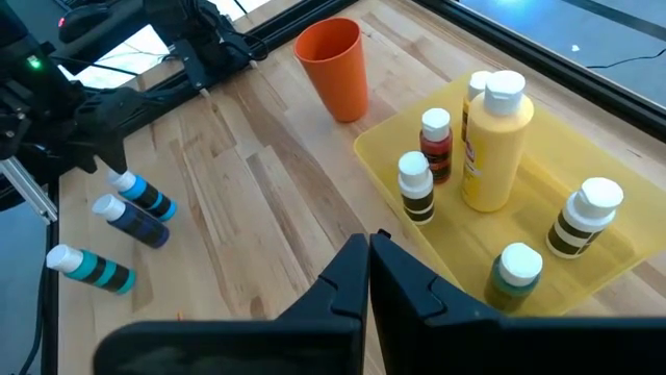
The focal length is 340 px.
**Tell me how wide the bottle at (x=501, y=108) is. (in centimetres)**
4.7

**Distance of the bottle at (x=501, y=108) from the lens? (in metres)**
0.257

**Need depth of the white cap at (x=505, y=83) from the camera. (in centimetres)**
25.0

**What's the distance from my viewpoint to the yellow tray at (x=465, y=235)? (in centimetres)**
36.4

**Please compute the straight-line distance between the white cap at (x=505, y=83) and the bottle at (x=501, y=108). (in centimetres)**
1.8

